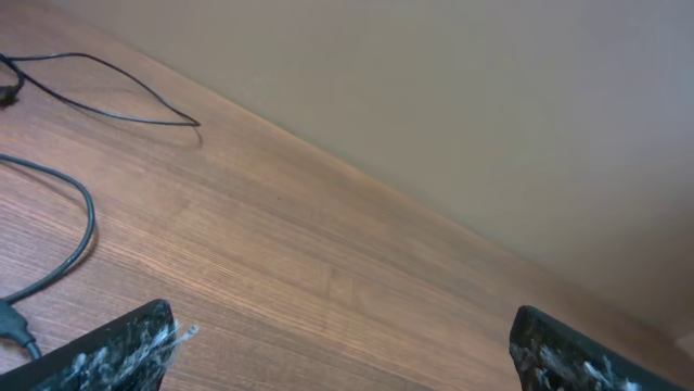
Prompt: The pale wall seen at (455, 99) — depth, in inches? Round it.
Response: 23

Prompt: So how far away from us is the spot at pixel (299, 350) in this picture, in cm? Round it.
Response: 29

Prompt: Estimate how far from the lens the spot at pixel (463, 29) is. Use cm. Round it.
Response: 53

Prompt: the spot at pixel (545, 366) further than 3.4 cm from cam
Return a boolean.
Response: true

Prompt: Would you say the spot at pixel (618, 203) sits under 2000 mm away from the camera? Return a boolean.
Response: true

